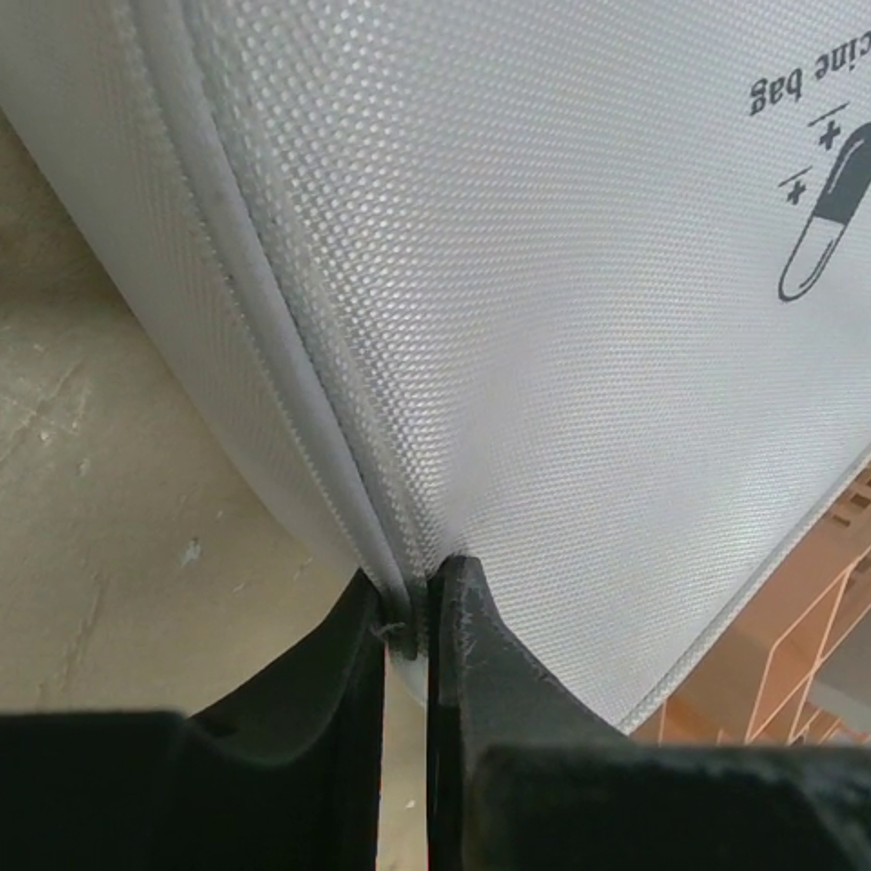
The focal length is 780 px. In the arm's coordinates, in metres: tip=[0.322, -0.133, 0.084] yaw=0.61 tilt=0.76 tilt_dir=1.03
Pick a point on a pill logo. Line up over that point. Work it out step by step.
Pill logo: pixel (859, 158)
Where the gripper would land: (426, 574)
Error right in the picture ≈ 0.110 m
Error up in the picture ≈ 0.065 m
Picture right, in the arm's axes = (cos(yaw), sin(yaw)) = (cos(0.61), sin(0.61)) = (0.820, 0.573)
Picture up, in the arm's axes = (-sin(yaw), cos(yaw)) = (-0.573, 0.820)
Move = error right * picture right + error up * picture up = 0.110 * (0.820, 0.573) + 0.065 * (-0.573, 0.820) = (0.053, 0.116) m
Goal = tip + move = (0.322, -0.133) + (0.053, 0.116) = (0.375, -0.017) m
Length of the move = sqrt(0.053^2 + 0.116^2) = 0.128 m
Lined up to begin with (within 0.02 m)? 0.128 >= 0.02, so no
